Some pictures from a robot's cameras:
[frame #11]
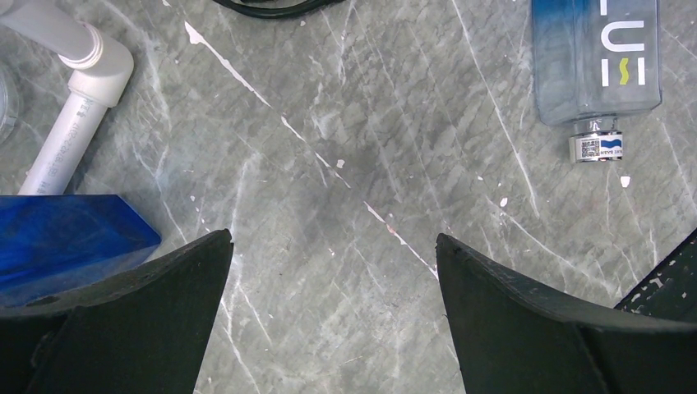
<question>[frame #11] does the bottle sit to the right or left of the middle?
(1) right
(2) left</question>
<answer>1</answer>
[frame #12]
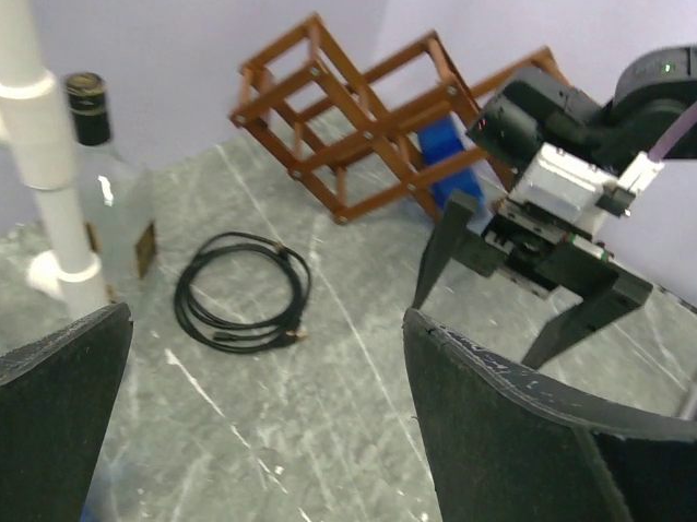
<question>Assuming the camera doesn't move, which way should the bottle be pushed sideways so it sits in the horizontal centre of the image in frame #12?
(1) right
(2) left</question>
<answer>1</answer>
